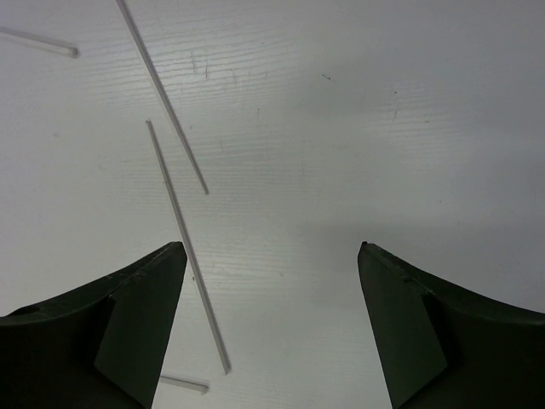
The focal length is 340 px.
Operator: Which direction and how far sideways to align the fingertips with the thin grey stick near (69, 47) in inches?
Robot: left by 6 inches
Operator: Hey, is the thin straight white stick near (180, 223) within 4 inches of your fingertips right now? Yes or no?
Robot: no
Operator: Quick check: fingertips to the thin grey stick near (69, 47), along the approach axis, how far in inches?
Robot: 7 inches
